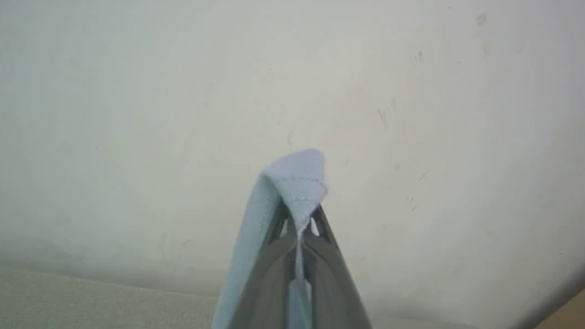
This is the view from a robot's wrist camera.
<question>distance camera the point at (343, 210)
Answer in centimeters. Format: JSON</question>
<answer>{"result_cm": 49.3}</answer>
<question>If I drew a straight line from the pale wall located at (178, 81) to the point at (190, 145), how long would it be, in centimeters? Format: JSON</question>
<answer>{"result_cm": 8.9}</answer>
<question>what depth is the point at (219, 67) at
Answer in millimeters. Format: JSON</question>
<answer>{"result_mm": 344}</answer>
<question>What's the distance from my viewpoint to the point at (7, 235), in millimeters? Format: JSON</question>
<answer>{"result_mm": 413}</answer>
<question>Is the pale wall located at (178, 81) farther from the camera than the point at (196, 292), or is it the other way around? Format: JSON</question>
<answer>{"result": "point at (196, 292)"}</answer>
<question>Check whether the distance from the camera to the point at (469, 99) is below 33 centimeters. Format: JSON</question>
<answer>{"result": false}</answer>
